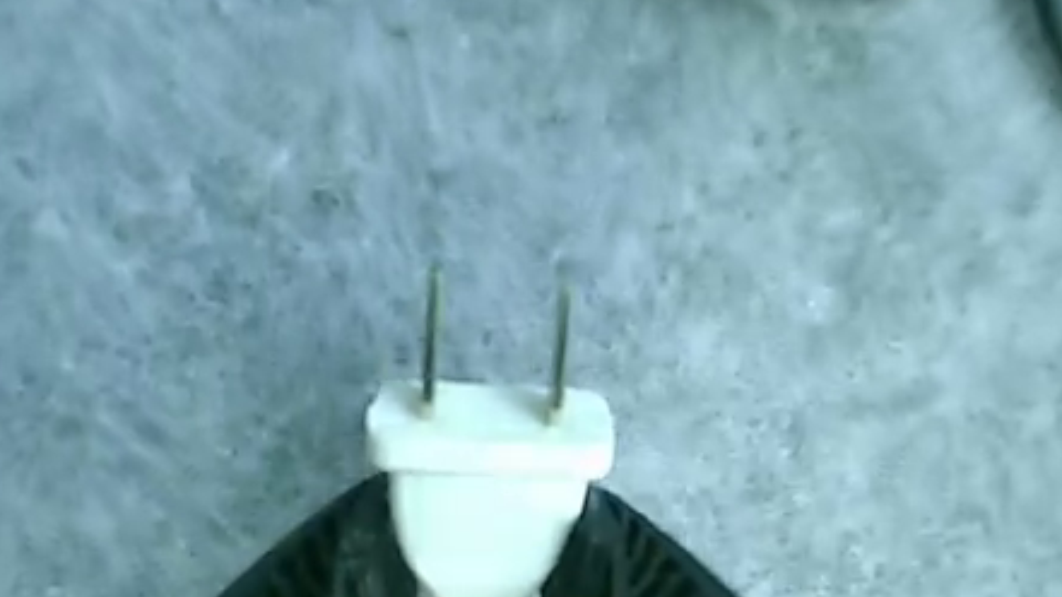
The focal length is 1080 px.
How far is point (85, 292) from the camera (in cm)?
13.8
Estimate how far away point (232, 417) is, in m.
0.144
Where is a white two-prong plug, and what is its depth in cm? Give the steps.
Pixel: (492, 465)
Endpoints: (379, 468), (564, 542)
Size in pixels = √((564 − 379)² + (542 − 468)²) = 199 px
Actual size ≈ 2.1 cm
Depth = focal length × actual size ÷ size in pixels = 1080 × 2.1 ÷ 199 = 11.4 cm
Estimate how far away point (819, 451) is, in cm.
15.2
